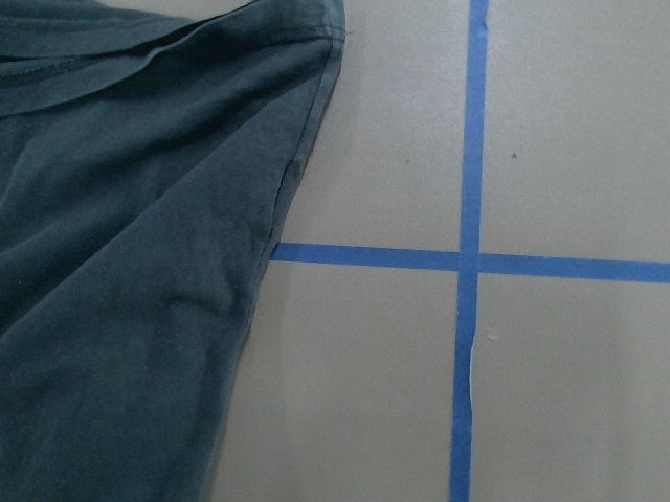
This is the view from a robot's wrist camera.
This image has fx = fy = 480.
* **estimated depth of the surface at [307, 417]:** 9.6 inches.
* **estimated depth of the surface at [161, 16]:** 10.9 inches.
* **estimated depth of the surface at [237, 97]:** 10.4 inches.
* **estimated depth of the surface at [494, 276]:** 9.7 inches.
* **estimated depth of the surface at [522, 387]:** 9.3 inches.
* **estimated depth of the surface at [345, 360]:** 9.7 inches.
